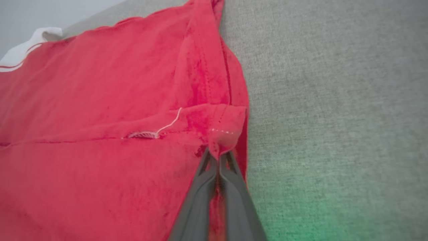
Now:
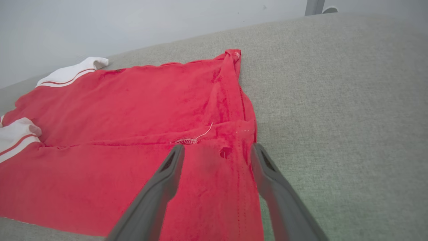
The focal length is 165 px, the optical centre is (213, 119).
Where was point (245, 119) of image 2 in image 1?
[231, 91]
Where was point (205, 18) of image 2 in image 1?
out of view
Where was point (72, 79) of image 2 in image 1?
[23, 60]
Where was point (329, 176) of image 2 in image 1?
[367, 174]
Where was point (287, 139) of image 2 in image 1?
[297, 117]
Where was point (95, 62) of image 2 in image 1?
[44, 34]
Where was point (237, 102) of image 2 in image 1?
[217, 63]
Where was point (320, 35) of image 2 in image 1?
out of view
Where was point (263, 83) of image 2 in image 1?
[258, 31]
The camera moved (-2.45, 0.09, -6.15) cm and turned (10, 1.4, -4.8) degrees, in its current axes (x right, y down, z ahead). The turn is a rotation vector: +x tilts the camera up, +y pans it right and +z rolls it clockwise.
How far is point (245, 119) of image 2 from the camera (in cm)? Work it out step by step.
Match in image 1: (231, 91)
Lens distortion: small
Without the rotation = (231, 91) rotated by (-10, -1.4, 4.8) degrees = (228, 121)
Disparity in x = 228 − 245 = -17 px
Pixels from centre = 228 − 213 = 15 px
Depth = (focal length × move right − pixels from centre × move ahead) ÷ disparity = (165 × (-2.45) − 15 × (-6.15)) ÷ (-17) = (-404.25 − (-92.25)) ÷ (-17) = -312 ÷ (-17) = 18.4 cm
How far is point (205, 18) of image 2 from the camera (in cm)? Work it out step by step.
Match in image 1: out of view, so can't triangulate
Depth by eye ≈ 44.1 cm
